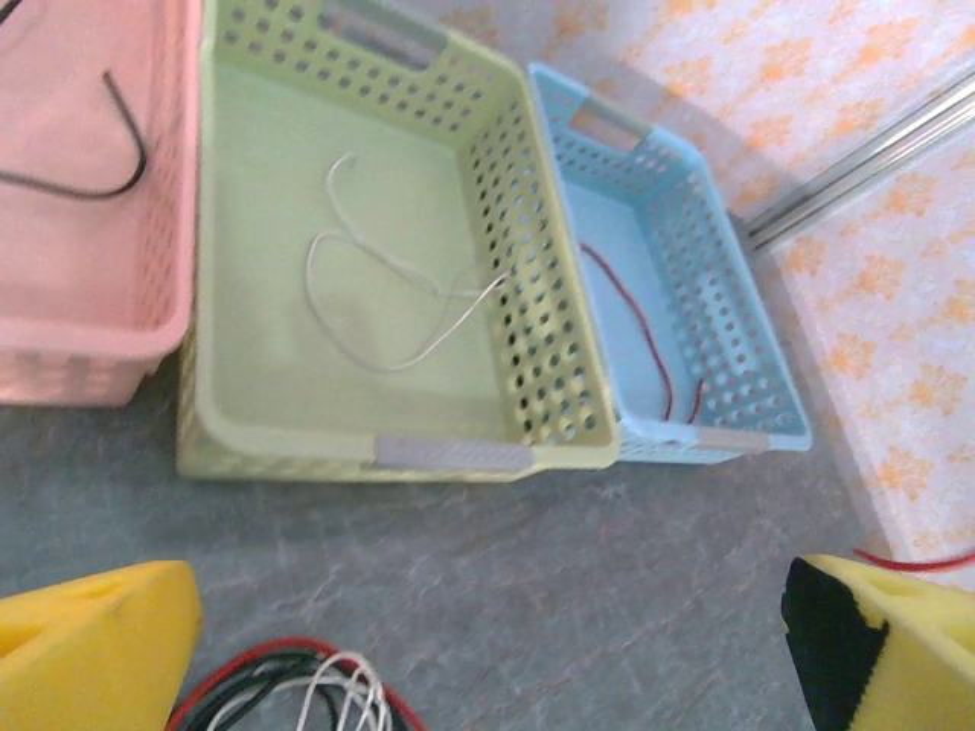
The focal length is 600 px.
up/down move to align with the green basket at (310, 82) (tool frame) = up: 0.070 m
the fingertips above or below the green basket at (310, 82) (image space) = below
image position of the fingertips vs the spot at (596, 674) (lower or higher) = higher
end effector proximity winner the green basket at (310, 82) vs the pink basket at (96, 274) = pink basket
